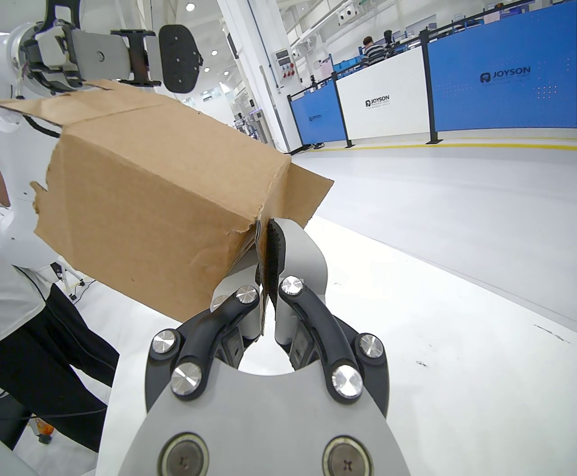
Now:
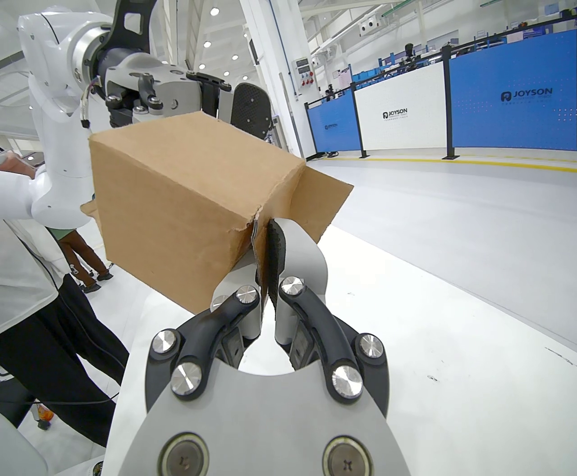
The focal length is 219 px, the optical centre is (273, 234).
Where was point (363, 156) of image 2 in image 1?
[349, 145]
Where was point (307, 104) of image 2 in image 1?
[290, 97]
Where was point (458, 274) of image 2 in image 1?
[447, 257]
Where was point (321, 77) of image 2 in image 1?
[303, 69]
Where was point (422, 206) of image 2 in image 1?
[409, 192]
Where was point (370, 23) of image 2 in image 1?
[348, 12]
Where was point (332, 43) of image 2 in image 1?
[312, 34]
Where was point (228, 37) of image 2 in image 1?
[205, 32]
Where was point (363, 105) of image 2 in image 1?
[346, 94]
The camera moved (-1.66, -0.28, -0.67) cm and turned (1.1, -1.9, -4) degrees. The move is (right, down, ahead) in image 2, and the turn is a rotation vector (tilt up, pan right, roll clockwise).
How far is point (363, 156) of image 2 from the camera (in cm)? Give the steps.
Match in image 1: (349, 145)
Lens distortion: small
Corrected for the turn = (349, 145) rotated by (-1.1, 1.9, 4) degrees = (363, 155)
Parallax in y = 155 - 156 = -1 px, too small to triangulate
Depth: about 357.0 cm
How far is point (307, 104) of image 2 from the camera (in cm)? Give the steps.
Match in image 1: (290, 97)
Lens distortion: small
Corrected for the turn = (290, 97) rotated by (-1.1, 1.9, 4) degrees = (306, 104)
Parallax in x = 306 - 307 = -1 px, too small to triangulate
Depth: about 407.0 cm
